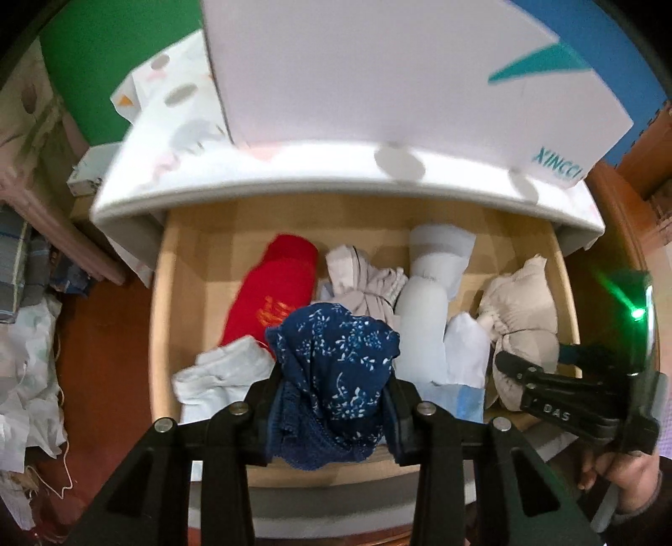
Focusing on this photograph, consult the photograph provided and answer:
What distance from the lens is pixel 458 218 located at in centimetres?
29.2

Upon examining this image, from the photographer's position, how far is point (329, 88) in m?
0.10

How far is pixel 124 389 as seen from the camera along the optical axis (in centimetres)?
45.9

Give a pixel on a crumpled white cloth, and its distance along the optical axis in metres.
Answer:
(222, 373), 0.154 metres

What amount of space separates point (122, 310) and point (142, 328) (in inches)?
3.62

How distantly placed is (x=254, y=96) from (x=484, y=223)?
0.31 metres

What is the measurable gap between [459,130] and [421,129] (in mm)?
25

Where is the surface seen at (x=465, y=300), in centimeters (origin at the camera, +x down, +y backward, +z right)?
(1.3, -25.9, 14.7)

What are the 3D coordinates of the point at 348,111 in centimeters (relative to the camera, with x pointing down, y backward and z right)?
(-9.3, -11.3, 0.9)

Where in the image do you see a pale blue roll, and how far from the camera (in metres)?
(428, 286), 0.207 metres

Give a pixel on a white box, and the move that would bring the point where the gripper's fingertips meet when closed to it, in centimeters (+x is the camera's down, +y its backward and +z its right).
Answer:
(378,75), offset (-13.6, 4.0, 2.2)

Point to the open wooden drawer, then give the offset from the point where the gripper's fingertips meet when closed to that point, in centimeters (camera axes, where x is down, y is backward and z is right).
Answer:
(166,336), offset (-0.1, -2.6, -11.8)

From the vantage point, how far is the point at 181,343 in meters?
0.18

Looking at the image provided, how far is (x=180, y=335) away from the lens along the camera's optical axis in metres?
0.18

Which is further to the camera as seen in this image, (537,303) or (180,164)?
(537,303)

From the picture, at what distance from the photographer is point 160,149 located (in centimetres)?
12.5

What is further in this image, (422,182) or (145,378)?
(145,378)

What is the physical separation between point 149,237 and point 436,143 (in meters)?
0.22

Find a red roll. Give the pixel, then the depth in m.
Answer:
(273, 289), 0.200 m

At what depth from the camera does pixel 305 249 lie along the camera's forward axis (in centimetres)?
21.5

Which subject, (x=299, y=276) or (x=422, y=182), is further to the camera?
(x=299, y=276)

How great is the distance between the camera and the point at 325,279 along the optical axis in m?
0.25
